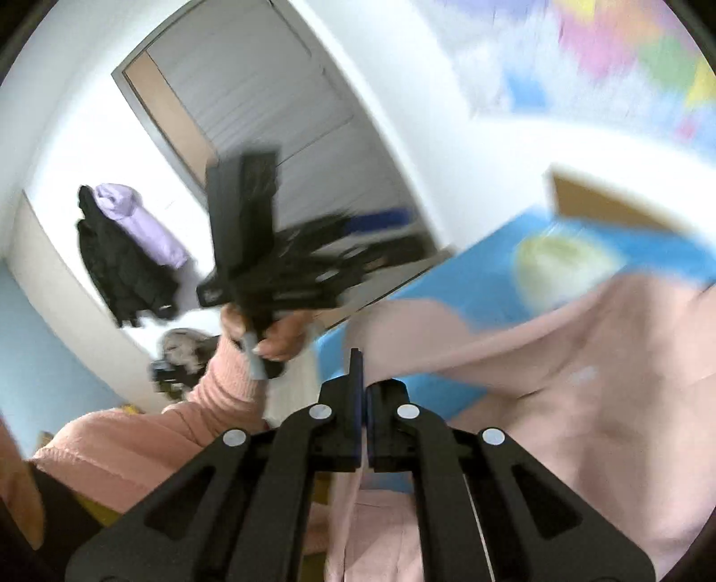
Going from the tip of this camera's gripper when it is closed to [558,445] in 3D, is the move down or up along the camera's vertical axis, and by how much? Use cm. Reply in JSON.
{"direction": "down", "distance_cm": 8.9}

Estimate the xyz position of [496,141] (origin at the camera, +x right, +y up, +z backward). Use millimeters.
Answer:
(279, 309, -448)

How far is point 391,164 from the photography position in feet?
3.978

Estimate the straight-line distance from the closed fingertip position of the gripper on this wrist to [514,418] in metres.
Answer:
0.171

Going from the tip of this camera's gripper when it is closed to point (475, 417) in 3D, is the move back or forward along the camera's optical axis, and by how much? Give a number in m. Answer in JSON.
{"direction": "forward", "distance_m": 0.097}

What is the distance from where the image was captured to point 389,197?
1301mm

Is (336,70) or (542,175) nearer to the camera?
(542,175)

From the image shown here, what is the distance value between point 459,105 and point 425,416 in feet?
2.074

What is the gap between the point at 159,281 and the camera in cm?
134.7

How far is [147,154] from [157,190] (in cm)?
21.7

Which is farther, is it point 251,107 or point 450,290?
point 251,107

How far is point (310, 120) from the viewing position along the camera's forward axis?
3.412 ft

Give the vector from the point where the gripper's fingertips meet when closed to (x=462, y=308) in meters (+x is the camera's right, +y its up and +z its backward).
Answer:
(0.125, 0.018, -0.194)

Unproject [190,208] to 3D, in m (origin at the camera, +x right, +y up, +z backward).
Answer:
(-0.894, 0.444, -1.194)

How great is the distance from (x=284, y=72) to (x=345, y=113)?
352 millimetres

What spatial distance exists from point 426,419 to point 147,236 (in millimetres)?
1694

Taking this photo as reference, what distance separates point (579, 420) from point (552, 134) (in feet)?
1.276

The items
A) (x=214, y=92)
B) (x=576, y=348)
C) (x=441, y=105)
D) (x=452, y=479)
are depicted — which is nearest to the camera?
(x=452, y=479)

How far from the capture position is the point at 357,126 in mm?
1081

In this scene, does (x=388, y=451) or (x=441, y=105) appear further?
(x=441, y=105)

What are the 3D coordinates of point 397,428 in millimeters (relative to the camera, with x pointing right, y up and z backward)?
(11, -41, -75)

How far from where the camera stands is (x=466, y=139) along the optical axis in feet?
1.801

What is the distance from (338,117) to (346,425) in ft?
4.214

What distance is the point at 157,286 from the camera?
1.339m

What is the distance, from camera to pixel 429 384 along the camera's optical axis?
274 millimetres

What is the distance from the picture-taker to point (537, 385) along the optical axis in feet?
0.658

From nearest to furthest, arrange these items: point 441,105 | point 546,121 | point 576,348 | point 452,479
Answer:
point 452,479 → point 576,348 → point 546,121 → point 441,105
